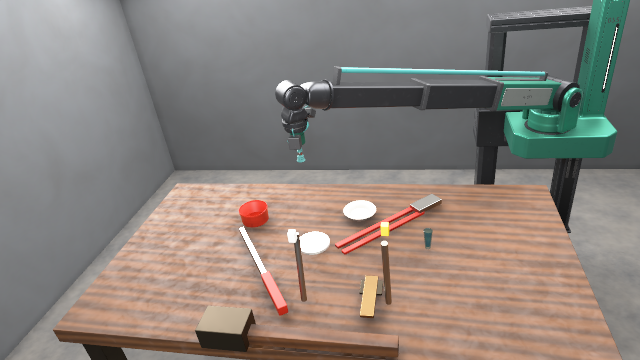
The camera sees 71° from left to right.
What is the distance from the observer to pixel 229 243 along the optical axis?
1.452 m

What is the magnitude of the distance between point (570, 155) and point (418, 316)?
96.0 centimetres

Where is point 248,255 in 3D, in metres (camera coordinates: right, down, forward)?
(-0.223, 0.235, 1.389)

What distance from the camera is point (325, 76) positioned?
3.011m

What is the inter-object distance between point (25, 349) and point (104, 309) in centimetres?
137.1

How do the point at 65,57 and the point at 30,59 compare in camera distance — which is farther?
the point at 65,57

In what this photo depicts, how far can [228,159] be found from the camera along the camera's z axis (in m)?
3.523

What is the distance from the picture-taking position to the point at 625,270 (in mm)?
2208

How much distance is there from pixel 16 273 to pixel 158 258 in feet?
4.306

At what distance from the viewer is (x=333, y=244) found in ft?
4.551

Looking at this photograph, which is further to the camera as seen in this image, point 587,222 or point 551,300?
point 587,222

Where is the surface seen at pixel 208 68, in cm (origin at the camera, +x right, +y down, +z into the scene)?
(-78.5, -78.5, 314.2)

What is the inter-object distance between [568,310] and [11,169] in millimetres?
2440

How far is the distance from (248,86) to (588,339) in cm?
263.0

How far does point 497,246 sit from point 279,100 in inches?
29.52

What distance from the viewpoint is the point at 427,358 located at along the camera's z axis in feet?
3.304

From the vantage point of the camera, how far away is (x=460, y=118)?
298.7 cm

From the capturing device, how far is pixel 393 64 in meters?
2.881

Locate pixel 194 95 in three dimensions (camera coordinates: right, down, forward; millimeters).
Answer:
(-922, -621, 3278)

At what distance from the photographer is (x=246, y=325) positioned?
1.076m

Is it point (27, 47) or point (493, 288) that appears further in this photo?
point (27, 47)

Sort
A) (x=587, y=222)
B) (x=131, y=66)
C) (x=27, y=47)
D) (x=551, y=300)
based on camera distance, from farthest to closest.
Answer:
(x=131, y=66) → (x=587, y=222) → (x=27, y=47) → (x=551, y=300)

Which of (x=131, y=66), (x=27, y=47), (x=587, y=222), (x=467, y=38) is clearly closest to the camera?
(x=27, y=47)
